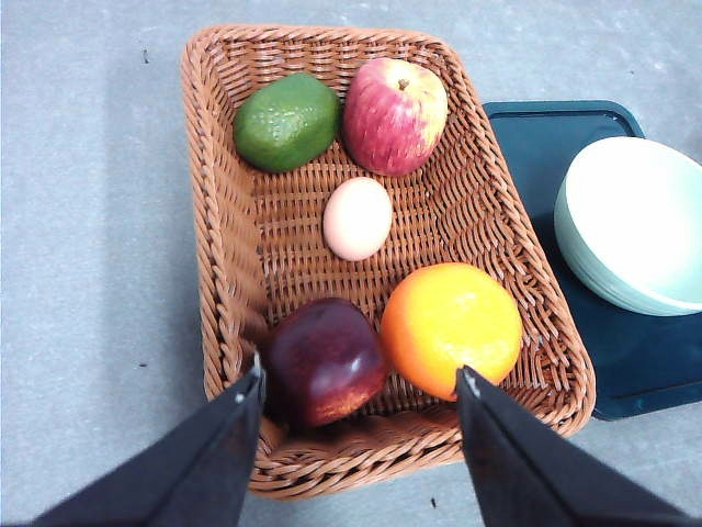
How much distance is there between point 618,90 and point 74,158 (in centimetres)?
48.4

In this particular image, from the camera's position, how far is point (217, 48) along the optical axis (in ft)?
1.10

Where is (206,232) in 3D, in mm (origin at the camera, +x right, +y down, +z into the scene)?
(-84, -16, 264)

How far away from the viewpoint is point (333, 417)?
0.801 feet

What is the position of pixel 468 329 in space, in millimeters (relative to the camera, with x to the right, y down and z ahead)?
(54, 35, 258)

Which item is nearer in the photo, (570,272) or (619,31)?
(570,272)

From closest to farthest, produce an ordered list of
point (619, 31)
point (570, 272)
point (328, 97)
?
point (328, 97) → point (570, 272) → point (619, 31)

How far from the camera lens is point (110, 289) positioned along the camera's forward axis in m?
0.31

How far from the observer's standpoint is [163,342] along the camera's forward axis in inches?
11.70

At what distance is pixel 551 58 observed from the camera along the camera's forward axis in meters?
0.50

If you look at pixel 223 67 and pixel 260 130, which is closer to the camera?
pixel 260 130

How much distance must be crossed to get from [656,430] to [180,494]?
0.34 meters

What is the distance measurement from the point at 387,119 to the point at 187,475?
0.27 metres

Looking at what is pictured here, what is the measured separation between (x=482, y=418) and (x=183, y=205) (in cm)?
29.1

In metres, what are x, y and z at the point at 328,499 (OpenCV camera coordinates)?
(-0.020, 0.129, 0.274)

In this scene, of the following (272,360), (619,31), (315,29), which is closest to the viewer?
(272,360)

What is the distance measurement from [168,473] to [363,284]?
0.813 ft

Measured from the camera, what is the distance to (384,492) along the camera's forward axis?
281mm

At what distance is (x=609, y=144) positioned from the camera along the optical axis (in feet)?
1.21

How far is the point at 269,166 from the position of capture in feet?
1.08

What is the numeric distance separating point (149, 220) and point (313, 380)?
17.5cm

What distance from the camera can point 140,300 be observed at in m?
0.31
